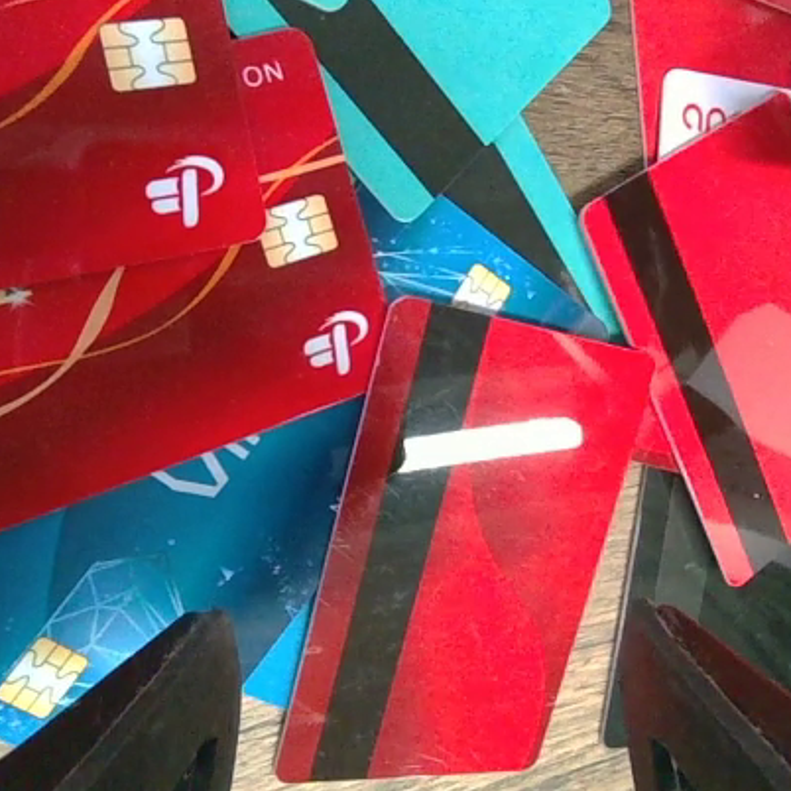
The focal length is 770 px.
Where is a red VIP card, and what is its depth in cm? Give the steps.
Pixel: (494, 433)
Edge pixels: (410, 773), (525, 325)
Size in the image = √((525 - 410)² + (773 - 325)²) = 463 px
Physical size ≈ 8.5 cm
Distance = focal length × physical size / size in the image = 770 × 8.5 / 463 = 14.1 cm
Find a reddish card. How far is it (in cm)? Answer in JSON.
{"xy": [715, 246], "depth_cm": 14.7}
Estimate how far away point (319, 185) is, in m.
0.11
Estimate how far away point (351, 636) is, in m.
0.13
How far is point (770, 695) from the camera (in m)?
0.07
